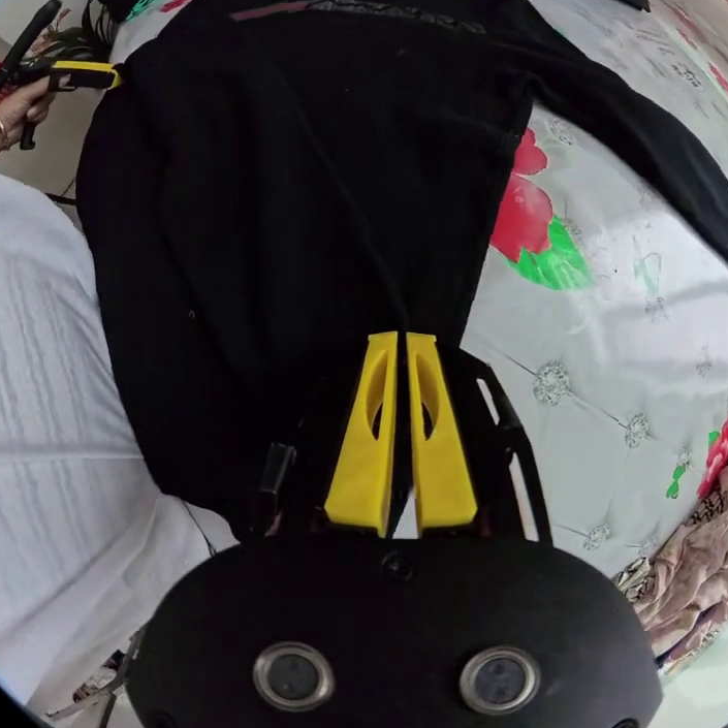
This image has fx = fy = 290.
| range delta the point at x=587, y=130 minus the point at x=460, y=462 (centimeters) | 10 |
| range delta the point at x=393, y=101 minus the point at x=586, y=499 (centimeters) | -3 |
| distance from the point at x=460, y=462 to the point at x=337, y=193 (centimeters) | 19 |
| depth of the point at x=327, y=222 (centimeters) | 19 |
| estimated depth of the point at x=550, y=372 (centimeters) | 19 |
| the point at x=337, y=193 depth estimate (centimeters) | 18 |
